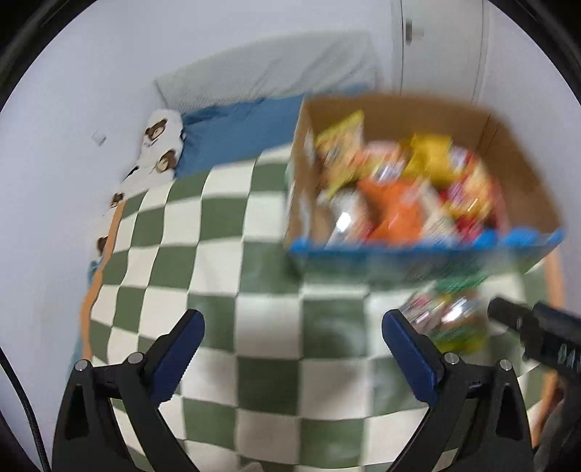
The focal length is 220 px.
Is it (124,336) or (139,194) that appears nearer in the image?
(124,336)

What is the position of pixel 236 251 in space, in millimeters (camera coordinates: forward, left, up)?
(278, 65, -9)

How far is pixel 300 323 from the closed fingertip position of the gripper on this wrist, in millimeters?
114

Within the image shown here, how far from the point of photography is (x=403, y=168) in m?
0.24

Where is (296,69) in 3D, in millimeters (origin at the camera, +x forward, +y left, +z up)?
(1076, -54, 1078)

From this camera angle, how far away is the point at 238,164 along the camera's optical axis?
0.35 meters

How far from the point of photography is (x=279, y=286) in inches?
9.94

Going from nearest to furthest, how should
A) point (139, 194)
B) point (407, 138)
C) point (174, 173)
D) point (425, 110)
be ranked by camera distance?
point (425, 110), point (407, 138), point (139, 194), point (174, 173)

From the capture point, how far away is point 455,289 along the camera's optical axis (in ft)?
0.65

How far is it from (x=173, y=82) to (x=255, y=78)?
0.56 metres

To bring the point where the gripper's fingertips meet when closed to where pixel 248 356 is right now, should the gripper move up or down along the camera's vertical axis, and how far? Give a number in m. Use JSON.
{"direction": "down", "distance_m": 0.089}

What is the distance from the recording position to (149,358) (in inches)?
2.50

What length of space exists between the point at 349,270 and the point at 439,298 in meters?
0.12

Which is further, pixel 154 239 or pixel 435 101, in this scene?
pixel 154 239

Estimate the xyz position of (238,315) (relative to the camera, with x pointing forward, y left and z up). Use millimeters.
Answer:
(245, 58, -82)

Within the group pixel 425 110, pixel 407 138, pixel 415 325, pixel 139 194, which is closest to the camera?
pixel 415 325

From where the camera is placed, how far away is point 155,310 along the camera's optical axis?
25.8 centimetres

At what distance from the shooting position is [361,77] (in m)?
1.09

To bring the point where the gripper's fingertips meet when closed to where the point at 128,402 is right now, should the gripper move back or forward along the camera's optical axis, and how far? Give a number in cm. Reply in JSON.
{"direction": "back", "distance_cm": 9.0}

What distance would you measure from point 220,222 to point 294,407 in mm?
249

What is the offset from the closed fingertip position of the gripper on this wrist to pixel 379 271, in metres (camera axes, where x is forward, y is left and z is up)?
(0.053, -0.079, 0.011)

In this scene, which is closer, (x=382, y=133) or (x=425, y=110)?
(x=425, y=110)

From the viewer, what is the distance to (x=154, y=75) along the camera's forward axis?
3.196 ft

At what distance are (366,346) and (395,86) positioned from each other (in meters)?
1.72

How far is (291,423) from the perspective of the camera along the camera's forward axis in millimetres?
186

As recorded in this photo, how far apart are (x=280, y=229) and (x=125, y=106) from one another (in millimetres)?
1310

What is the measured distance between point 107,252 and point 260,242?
0.34 meters
